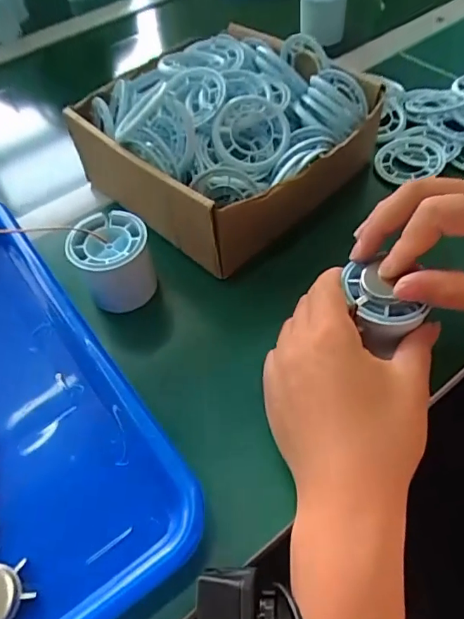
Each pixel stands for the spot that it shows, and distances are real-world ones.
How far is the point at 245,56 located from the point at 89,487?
387 millimetres

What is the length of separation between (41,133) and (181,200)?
1489mm

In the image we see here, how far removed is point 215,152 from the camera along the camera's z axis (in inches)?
14.23

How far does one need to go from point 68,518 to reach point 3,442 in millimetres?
66

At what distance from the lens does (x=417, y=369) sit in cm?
25.9

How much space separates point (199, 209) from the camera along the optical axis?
12.61 inches

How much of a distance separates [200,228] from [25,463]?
0.18 meters

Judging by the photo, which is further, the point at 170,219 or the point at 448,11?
the point at 448,11

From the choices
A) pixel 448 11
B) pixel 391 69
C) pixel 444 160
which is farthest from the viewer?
pixel 448 11

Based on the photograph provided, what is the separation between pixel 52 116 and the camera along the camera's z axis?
3.891 ft

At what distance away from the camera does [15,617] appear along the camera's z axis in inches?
9.50

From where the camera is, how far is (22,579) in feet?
0.82

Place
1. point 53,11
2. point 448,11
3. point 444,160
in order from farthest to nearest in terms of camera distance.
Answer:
point 53,11 → point 448,11 → point 444,160

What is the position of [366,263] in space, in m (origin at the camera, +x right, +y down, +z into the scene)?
(0.082, -0.028, 0.295)

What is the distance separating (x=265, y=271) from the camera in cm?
39.1

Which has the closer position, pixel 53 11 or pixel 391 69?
pixel 391 69

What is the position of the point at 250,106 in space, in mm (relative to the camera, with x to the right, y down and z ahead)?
(14, -149, 358)

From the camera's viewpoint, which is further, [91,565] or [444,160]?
[444,160]

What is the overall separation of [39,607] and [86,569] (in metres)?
0.03

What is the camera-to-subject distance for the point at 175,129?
356 millimetres

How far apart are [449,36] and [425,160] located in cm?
28.3

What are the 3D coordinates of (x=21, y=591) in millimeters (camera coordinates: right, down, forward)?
(-107, 143, 247)

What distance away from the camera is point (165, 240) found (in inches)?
15.65
